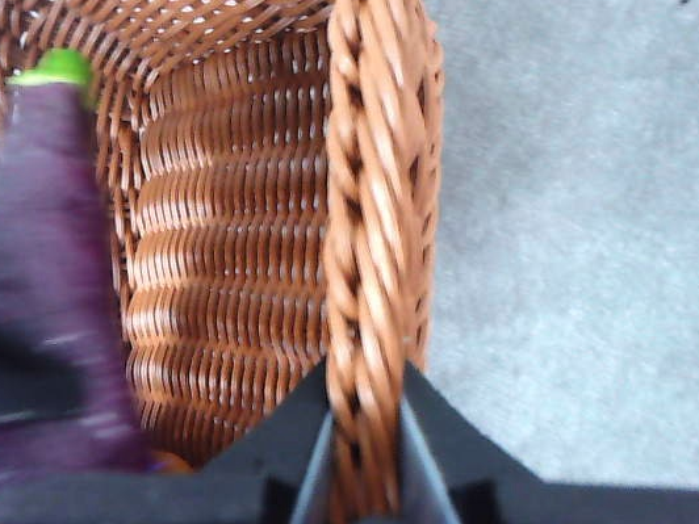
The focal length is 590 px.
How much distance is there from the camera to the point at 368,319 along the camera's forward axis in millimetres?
100

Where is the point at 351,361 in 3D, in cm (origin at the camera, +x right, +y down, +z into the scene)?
(0.0, 1.7, 10.0)

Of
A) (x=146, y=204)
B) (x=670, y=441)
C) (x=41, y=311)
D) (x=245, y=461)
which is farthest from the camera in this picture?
(x=146, y=204)

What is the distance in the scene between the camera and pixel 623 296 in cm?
20.7

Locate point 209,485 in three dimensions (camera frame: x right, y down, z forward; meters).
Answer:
(-0.013, 0.022, 0.059)

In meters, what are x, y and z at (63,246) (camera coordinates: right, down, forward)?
(-0.078, -0.004, 0.166)

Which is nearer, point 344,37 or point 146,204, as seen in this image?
point 344,37

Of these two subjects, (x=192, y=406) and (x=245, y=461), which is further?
(x=192, y=406)

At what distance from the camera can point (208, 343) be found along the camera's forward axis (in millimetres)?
207

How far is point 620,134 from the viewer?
8.24 inches

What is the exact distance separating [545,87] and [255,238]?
0.407 feet

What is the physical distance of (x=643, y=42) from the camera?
8.15 inches

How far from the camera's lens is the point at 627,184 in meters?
0.21

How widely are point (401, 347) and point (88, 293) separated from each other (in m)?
0.10

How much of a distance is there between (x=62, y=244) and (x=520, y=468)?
13.6cm

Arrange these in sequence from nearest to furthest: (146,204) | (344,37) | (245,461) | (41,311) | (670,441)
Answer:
1. (245,461)
2. (344,37)
3. (41,311)
4. (670,441)
5. (146,204)

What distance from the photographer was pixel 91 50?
0.740 ft

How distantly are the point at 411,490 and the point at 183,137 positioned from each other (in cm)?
18.3

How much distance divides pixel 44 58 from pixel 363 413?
0.630 ft

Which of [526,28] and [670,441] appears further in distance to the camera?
[526,28]

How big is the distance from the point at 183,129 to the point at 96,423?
0.425 ft

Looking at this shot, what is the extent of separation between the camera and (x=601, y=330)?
21.0cm

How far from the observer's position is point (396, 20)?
4.06 inches
